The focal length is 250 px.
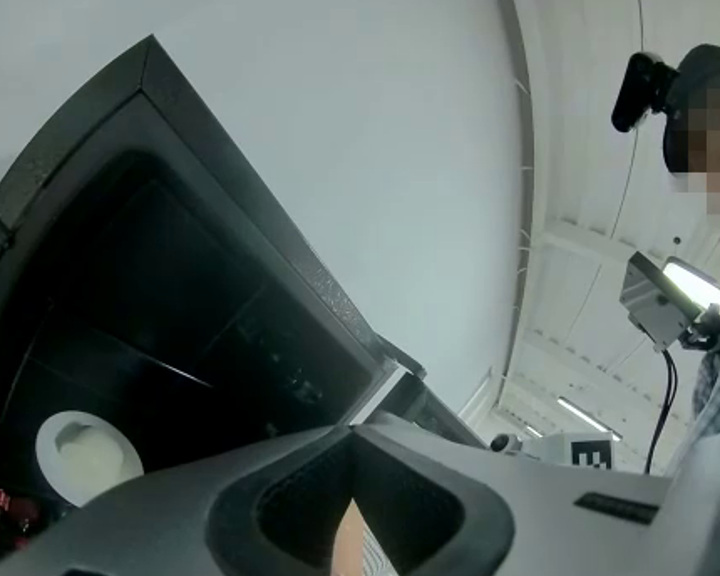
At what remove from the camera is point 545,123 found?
3.816ft

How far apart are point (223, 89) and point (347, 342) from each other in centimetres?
54.0

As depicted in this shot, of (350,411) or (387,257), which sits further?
(387,257)

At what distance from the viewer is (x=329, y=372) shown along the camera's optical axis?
27.4 centimetres

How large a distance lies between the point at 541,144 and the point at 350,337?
5.950 feet

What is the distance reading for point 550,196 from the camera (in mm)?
1639

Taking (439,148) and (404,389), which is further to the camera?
(439,148)

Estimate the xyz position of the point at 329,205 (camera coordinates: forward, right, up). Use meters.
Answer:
(0.679, -0.085, 0.229)

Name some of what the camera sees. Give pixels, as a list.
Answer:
- dark fridge [158,312]
- plate [86,456]

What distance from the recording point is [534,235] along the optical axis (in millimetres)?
1861

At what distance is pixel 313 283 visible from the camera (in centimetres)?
17.5

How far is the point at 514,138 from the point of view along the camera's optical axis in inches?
49.44

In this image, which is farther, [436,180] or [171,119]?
[436,180]

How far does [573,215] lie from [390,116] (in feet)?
5.882

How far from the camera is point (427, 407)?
0.907ft

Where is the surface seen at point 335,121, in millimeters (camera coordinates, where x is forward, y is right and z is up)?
(587, -61, 428)

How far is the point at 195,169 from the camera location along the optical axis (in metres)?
0.104

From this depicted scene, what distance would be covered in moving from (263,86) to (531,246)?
7.488ft
